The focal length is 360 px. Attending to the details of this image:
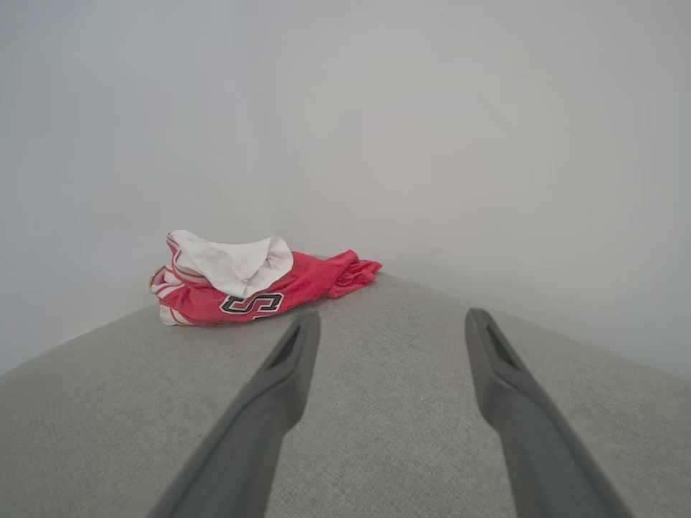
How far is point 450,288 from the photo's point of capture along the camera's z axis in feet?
1.989

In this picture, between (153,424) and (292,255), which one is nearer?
(153,424)

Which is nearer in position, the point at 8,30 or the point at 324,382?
the point at 324,382

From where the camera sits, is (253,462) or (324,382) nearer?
(253,462)

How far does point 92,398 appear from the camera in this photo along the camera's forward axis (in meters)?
0.367

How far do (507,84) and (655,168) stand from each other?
7.93 inches

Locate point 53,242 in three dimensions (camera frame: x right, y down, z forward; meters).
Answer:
(-0.589, -0.033, 0.770)

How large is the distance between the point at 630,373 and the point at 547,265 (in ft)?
0.646

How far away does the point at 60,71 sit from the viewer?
684mm

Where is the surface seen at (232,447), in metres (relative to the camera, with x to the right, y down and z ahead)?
(-0.021, 0.035, 0.069)

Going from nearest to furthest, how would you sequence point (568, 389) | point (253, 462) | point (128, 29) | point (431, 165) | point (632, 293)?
point (253, 462), point (568, 389), point (632, 293), point (431, 165), point (128, 29)

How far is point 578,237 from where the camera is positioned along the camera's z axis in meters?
0.441

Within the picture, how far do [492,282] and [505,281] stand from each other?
0.072 ft

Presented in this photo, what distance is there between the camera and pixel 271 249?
46.7 cm

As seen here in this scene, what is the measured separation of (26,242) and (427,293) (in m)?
0.785

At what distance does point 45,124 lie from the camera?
0.699 meters

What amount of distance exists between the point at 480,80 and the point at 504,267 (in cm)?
27.1

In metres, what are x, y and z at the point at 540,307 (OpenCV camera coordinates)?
(0.293, 0.074, 0.508)

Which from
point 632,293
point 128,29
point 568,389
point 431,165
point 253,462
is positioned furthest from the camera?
point 128,29

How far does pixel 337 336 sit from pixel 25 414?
1.023 ft

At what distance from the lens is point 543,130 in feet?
1.400

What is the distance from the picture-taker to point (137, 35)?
2.395 ft

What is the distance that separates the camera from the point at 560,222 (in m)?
0.450
